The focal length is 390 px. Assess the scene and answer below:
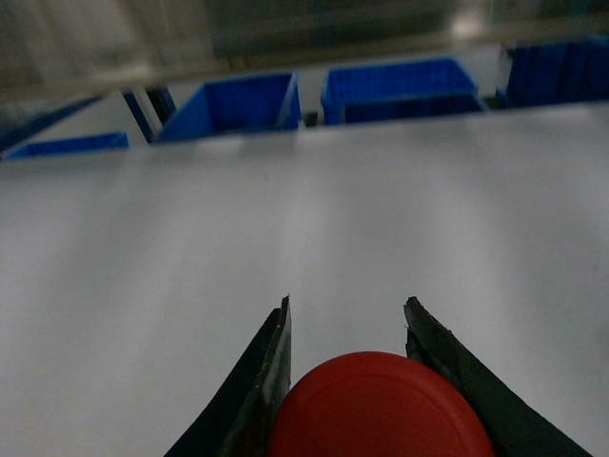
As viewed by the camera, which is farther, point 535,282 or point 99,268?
point 99,268

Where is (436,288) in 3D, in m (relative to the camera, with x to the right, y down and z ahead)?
(0.080, 0.034, 0.247)

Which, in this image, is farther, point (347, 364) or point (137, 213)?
point (137, 213)

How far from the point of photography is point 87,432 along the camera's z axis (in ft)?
0.716

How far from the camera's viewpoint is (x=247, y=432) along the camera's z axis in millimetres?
61

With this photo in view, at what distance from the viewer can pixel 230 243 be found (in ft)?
0.991

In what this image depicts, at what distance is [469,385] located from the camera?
0.220ft

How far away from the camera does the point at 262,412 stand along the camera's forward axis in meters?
0.067

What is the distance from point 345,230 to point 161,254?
147 mm

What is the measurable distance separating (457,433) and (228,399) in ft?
0.127

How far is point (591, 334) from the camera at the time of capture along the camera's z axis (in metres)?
0.213

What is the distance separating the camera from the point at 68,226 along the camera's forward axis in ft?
1.136

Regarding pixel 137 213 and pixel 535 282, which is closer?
pixel 535 282

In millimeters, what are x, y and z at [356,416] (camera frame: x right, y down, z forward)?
(7, 29, 62)

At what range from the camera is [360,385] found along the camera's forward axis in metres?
0.067

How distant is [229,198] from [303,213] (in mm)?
72

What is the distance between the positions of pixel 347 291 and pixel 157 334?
13.0 cm

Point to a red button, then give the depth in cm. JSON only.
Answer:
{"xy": [381, 405], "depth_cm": 6.3}
